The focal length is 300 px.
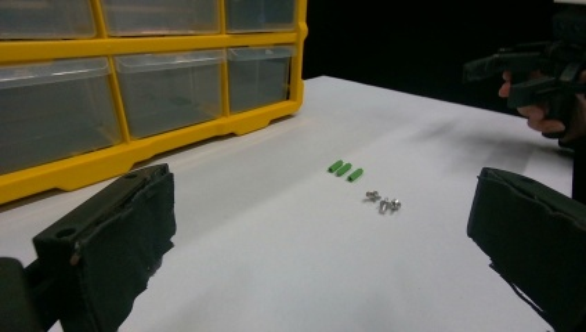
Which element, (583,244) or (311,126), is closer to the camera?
(583,244)

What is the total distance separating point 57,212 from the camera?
23.1cm

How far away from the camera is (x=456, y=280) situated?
19.6cm

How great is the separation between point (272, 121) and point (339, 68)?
0.37 meters

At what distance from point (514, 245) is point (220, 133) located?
326 mm

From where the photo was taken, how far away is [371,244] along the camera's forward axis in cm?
22.2

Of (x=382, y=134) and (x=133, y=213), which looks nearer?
(x=133, y=213)

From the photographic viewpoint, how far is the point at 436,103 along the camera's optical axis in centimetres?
58.6

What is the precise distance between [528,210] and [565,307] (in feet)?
0.07

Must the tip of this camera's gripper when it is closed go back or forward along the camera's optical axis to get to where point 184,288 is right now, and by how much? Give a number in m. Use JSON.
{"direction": "forward", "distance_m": 0.065}

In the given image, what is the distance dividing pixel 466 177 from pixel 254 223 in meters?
0.24

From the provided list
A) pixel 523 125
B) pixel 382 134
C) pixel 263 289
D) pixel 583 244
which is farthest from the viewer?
pixel 523 125

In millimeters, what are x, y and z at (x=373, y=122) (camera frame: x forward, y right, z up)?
(463, 128, 67)

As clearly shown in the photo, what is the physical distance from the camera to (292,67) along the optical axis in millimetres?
429

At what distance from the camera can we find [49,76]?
0.22 meters

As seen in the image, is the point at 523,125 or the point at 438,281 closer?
the point at 438,281

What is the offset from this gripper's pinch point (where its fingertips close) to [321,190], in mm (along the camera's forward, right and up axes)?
(170, 17, -16)

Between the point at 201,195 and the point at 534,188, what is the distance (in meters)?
0.24

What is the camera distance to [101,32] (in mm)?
244

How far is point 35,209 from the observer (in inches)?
9.12

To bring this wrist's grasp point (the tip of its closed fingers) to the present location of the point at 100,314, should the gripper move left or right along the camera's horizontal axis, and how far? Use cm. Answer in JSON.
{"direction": "left", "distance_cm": 5.0}

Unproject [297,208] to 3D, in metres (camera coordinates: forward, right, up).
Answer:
(0.255, 0.005, -0.036)

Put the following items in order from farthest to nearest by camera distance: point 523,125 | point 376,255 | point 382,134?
point 523,125 > point 382,134 > point 376,255

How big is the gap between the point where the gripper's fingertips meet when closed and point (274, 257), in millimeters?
109

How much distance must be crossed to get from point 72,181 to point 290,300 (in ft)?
0.71

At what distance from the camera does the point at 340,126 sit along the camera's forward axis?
438mm

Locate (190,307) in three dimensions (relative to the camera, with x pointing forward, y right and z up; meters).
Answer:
(0.166, -0.057, -0.079)
